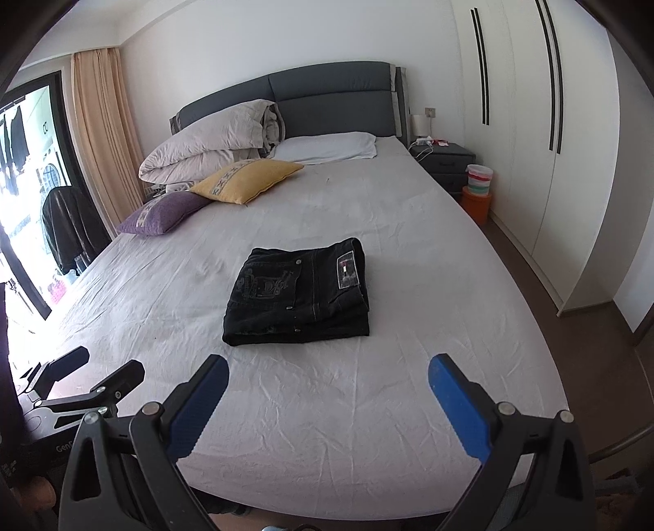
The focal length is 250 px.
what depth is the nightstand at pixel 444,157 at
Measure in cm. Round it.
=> Estimated at 171 cm.
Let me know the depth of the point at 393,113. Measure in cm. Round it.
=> About 176 cm.
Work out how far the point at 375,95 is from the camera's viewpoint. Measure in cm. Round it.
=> It's about 169 cm away.
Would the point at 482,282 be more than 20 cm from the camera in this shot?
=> Yes.
